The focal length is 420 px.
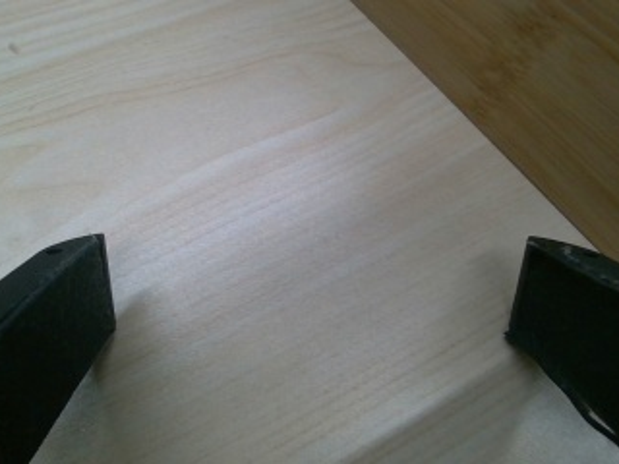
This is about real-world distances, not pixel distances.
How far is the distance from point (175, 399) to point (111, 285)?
3.1 centimetres

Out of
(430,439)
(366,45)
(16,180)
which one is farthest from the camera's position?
(366,45)

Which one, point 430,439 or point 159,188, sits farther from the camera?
point 159,188

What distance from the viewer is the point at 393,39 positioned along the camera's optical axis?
0.453 feet

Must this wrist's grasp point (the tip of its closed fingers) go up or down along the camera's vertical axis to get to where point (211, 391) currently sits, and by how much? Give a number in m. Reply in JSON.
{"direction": "down", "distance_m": 0.027}

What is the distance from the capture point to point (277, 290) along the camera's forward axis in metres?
0.099

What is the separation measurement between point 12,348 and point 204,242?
0.051 metres

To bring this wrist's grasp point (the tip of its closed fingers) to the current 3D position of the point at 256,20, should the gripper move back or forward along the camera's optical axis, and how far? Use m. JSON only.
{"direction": "forward", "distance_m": 0.027}

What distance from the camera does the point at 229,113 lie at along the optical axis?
12.2 centimetres

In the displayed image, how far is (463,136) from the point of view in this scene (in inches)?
4.86

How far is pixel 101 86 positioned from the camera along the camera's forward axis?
12.4 cm

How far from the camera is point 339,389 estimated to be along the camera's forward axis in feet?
0.296

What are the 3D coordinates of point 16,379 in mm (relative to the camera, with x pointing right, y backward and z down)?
(-43, -57, 22)

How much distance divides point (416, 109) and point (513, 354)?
0.236 feet

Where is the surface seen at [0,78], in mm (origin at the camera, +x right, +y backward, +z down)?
(-97, -124, -48)

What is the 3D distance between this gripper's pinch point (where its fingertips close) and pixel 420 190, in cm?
3.4

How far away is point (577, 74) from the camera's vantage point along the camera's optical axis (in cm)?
9.3

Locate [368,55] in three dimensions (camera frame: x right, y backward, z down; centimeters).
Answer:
(1.9, -13.6, -5.7)

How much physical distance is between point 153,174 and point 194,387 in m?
0.057

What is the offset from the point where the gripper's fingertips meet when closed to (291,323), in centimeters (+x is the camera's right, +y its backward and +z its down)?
(-0.5, 1.8, 1.3)

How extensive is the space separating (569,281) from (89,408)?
0.312ft

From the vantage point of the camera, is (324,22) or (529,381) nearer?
(529,381)

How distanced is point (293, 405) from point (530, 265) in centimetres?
5.5

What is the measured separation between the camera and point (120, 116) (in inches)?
4.71

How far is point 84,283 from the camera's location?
0.075 m

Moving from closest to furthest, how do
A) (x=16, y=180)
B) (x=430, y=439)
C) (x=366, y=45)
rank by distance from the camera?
(x=430, y=439) < (x=16, y=180) < (x=366, y=45)

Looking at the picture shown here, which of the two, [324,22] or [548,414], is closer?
[548,414]
